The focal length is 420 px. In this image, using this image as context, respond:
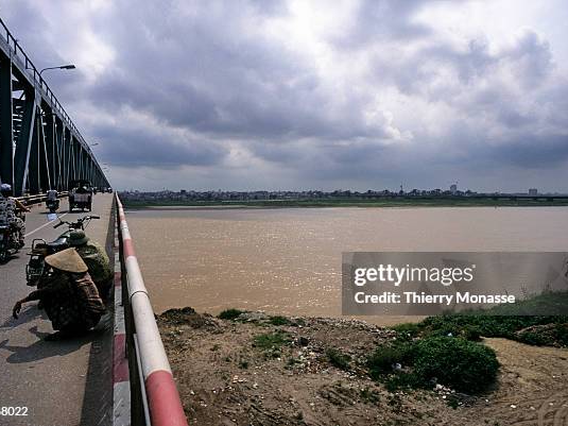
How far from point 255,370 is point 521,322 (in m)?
9.84

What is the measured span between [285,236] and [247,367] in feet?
117

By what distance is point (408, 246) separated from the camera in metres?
35.6

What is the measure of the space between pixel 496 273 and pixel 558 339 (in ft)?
37.1

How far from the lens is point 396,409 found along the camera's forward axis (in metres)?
8.55

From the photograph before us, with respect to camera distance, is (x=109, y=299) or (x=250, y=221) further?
(x=250, y=221)

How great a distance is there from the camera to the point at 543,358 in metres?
11.3

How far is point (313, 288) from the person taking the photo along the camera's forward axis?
20.6 m

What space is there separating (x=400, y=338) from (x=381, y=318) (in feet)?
10.8

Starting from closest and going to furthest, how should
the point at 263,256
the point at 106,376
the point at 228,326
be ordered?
the point at 106,376
the point at 228,326
the point at 263,256

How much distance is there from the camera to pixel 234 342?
39.1 feet

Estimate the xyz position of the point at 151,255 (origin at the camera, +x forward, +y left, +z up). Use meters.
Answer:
(30.83, 9.74, -3.12)

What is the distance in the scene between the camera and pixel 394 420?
26.8ft

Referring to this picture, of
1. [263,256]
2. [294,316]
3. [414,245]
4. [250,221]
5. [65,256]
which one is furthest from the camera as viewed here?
[250,221]

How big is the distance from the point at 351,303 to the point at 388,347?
264 inches

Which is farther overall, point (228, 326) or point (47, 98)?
point (47, 98)

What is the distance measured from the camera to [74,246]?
613 cm

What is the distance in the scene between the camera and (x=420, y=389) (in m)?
9.64

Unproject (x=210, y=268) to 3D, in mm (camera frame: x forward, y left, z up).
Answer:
(25634, 4468, -3374)

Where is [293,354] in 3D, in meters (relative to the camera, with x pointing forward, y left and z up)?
(11.12, -0.25, -3.74)

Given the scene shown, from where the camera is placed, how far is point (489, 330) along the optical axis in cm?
1371

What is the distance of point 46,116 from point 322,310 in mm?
35362

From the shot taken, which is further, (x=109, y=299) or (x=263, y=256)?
(x=263, y=256)
